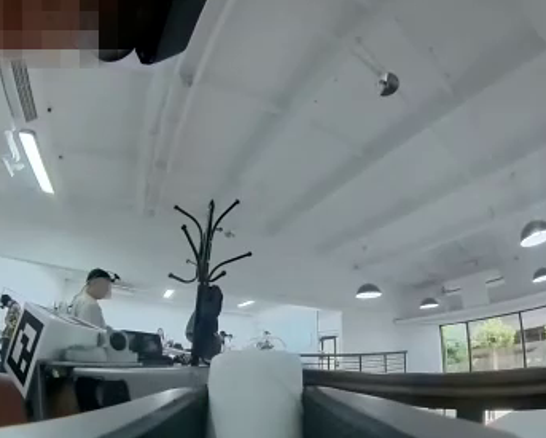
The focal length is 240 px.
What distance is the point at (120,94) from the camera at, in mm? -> It's about 2741 mm away.
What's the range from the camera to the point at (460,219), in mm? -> It's roughly 4764 mm from the lens.
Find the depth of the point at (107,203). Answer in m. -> The point at (107,203) sits about 4.545 m away.
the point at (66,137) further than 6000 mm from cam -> No.
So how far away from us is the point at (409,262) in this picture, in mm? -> About 6151 mm from the camera.
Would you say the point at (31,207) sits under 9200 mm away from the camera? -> Yes.
